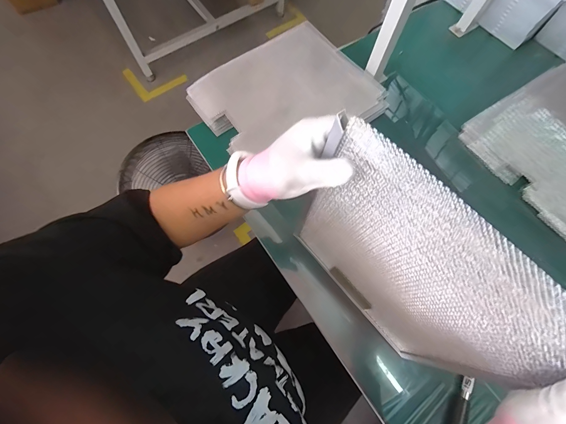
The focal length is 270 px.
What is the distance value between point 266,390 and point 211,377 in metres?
0.07

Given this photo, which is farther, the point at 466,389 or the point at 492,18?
the point at 492,18

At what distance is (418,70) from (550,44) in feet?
0.98

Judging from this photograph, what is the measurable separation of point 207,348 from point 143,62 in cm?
163.3

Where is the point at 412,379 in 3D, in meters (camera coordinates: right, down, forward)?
(0.502, 0.652, 1.055)

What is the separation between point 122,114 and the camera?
1.60 m

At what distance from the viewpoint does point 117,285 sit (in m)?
0.27

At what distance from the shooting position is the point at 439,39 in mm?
732

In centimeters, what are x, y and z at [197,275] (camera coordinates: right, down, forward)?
(-22.3, 16.6, 71.0)

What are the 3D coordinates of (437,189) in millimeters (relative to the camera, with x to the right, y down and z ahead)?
(225, -33, 396)

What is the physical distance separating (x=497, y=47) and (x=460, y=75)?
0.309 feet

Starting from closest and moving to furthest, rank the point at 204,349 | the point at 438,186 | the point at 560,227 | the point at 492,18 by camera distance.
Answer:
the point at 204,349 → the point at 438,186 → the point at 560,227 → the point at 492,18

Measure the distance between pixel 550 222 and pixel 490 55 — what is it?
49.3 centimetres

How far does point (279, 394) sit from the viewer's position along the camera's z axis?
300 millimetres

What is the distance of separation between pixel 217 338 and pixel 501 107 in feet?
2.23

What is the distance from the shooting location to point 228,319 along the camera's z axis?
340 millimetres

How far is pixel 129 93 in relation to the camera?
1543 mm

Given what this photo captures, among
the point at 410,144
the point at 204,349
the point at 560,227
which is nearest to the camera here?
the point at 204,349

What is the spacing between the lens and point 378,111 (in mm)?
590

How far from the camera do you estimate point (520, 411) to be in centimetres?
21.3

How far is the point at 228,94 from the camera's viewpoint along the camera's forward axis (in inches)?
24.09

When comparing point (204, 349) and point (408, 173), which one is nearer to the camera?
point (204, 349)
